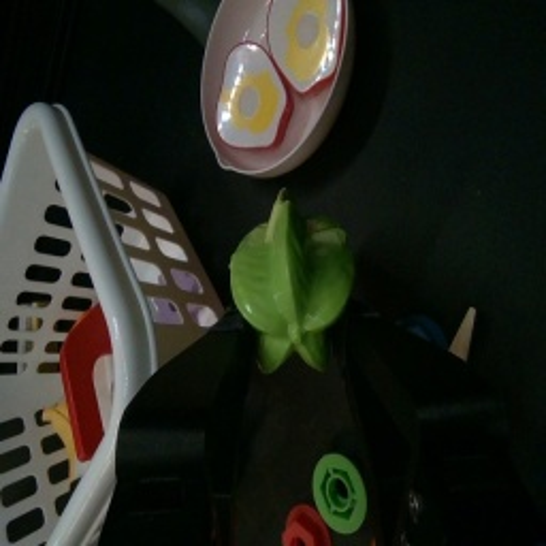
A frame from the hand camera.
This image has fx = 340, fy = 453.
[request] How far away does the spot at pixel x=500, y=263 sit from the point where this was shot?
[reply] Depth: 6.2 inches.
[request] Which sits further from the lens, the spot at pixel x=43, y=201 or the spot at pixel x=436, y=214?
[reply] The more distant is the spot at pixel x=43, y=201.
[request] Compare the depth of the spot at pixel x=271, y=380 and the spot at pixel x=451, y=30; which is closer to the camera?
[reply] That's the spot at pixel x=451, y=30.
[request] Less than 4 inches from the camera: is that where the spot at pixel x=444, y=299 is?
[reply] No.
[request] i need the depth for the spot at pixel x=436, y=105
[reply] The depth is 7.0 inches.
